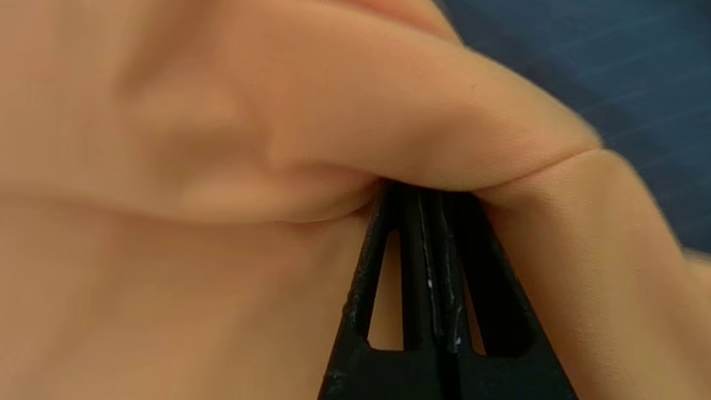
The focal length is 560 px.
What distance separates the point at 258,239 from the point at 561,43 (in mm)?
94

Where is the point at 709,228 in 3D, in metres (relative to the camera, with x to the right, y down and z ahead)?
(0.087, 0.007, 0.134)

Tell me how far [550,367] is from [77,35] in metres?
0.117

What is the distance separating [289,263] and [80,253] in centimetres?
5.1

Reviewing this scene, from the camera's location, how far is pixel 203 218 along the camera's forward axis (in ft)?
0.418

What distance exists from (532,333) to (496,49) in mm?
88

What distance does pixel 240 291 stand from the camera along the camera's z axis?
0.131 meters

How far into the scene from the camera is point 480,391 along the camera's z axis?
76mm

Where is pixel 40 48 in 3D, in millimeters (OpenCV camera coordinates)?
(-71, -34, 129)

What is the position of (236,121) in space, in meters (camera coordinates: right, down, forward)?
(-0.026, -0.017, 0.125)

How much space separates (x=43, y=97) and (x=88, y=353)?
6.0 cm

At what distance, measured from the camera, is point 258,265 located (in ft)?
0.431

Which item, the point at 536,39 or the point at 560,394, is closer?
the point at 560,394

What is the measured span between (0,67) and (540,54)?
0.431 ft

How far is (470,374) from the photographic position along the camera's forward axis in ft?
0.257

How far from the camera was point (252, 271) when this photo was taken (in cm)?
13.2

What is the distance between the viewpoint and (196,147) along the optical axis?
12.5cm

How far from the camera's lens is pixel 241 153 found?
12.6 cm

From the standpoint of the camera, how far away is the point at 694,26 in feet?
0.465

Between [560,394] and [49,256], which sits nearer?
[560,394]
